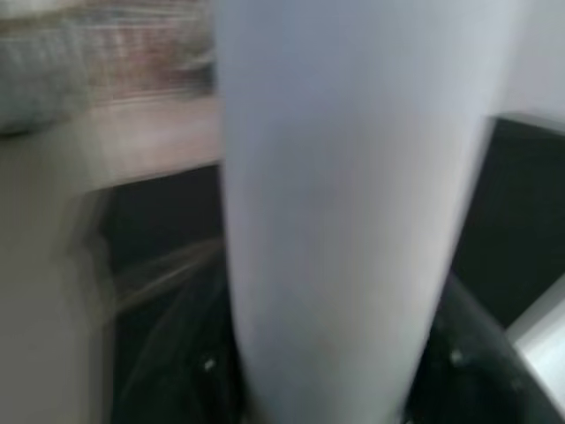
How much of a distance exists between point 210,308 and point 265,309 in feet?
0.040

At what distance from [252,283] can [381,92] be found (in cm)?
3.3

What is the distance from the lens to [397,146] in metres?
0.046

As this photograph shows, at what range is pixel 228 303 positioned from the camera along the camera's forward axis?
0.206 ft

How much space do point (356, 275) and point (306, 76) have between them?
2.8cm

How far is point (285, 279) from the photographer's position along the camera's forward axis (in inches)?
2.07

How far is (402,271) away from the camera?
52mm

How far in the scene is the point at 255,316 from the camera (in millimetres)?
57

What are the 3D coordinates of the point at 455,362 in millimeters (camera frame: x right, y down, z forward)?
(28, 25, 58)

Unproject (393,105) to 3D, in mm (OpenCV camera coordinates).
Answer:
(13, -13, 44)

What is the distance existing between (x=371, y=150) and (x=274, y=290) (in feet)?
0.081

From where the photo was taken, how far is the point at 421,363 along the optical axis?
0.062 metres

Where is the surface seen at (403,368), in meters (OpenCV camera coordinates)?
(0.020, 0.026, 0.060)

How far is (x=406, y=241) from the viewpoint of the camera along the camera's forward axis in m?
0.051

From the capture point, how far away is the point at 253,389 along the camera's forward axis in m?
0.063

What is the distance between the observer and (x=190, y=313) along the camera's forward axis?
6.3 cm
